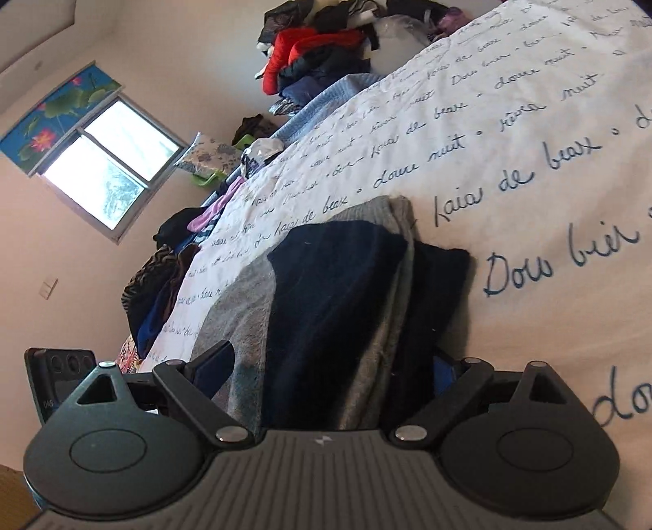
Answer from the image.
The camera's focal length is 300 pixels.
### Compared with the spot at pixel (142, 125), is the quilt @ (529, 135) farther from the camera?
No

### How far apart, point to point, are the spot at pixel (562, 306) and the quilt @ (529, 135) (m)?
0.123 m

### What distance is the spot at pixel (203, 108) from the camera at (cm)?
257.4 cm

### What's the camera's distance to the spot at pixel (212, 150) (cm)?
224.2 cm

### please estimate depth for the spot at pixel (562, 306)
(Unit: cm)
9.4 cm

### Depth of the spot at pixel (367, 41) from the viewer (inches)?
55.7 in

